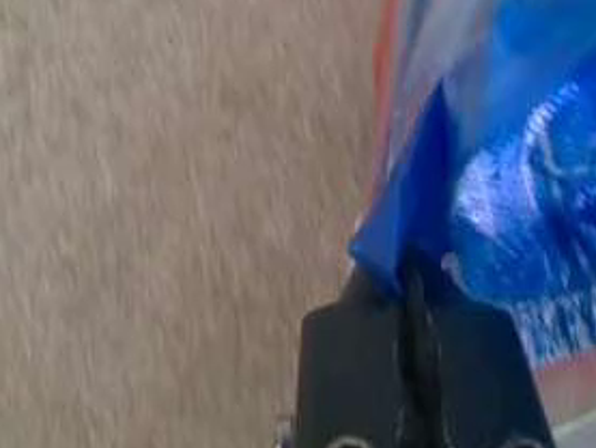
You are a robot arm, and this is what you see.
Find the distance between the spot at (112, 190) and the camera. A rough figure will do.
0.39 m
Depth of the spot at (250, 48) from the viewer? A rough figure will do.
0.42 m
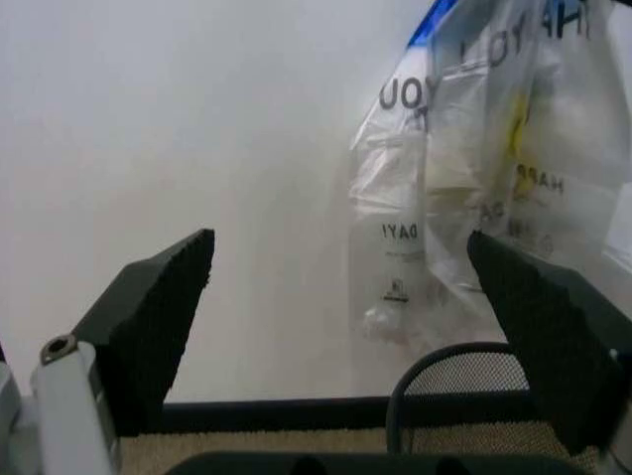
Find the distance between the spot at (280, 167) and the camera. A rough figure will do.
0.49 m
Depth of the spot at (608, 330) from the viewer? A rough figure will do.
0.08 m
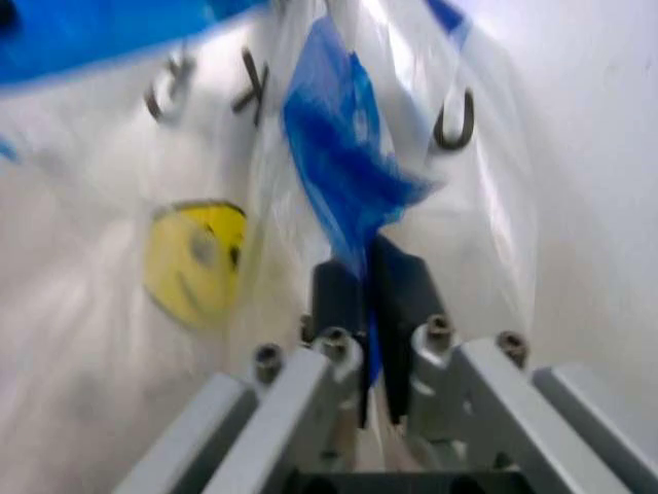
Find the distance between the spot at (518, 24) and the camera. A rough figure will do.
0.24 m
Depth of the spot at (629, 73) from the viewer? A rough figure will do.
0.22 m
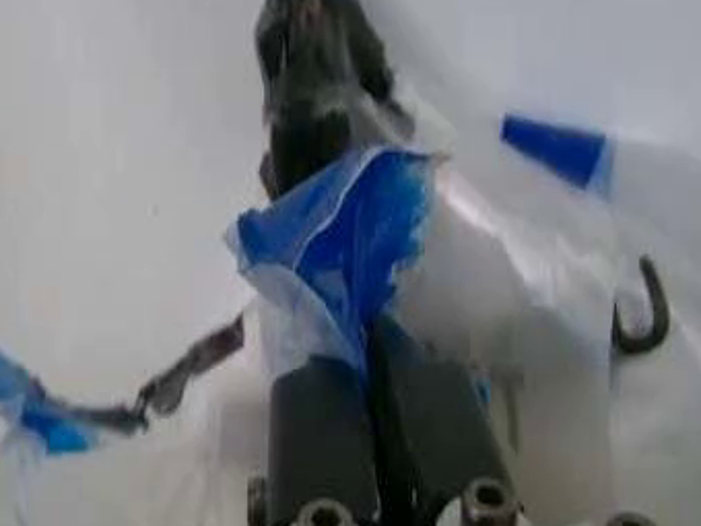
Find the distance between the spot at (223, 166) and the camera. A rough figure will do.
0.40 m
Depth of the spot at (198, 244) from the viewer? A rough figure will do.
0.41 m
